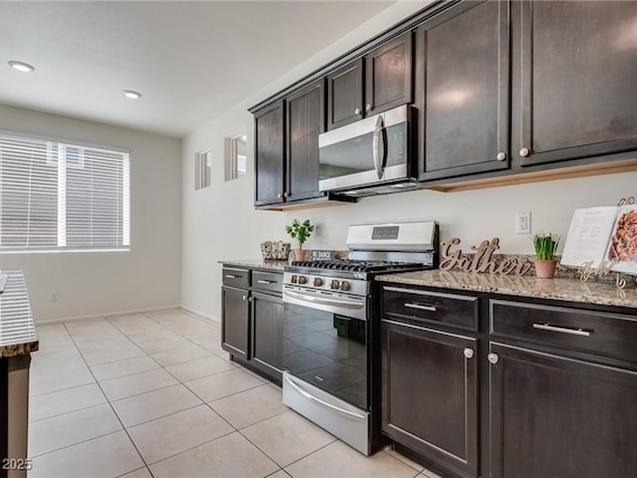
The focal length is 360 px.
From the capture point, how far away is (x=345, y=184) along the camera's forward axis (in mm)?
2424

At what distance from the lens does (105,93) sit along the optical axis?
3994 mm

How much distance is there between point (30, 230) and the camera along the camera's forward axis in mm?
4587

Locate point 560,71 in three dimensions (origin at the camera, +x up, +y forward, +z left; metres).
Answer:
(0.70, 1.48, -1.01)

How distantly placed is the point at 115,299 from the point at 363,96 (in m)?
4.63

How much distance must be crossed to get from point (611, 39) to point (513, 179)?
26.6 inches

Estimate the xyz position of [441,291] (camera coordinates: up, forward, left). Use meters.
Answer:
(-0.24, 1.61, -0.56)

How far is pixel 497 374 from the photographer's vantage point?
142 centimetres

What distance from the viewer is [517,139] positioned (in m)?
1.63

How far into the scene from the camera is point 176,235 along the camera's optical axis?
225 inches

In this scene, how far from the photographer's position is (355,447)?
191cm

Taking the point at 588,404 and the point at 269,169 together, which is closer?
the point at 588,404

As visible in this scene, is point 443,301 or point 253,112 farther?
point 253,112

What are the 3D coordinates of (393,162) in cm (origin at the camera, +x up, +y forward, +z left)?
(44, 209, -44)

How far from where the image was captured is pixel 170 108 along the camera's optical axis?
4.45 meters

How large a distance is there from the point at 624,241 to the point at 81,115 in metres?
5.66

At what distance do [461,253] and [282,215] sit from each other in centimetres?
200

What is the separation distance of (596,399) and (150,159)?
576 centimetres

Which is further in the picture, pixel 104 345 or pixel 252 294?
pixel 104 345

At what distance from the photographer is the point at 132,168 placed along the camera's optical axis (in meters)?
5.32

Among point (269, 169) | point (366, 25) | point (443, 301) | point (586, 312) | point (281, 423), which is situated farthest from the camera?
point (269, 169)

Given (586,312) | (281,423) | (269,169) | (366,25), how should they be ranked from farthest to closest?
(269,169)
(366,25)
(281,423)
(586,312)

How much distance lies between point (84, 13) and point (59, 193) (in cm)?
295
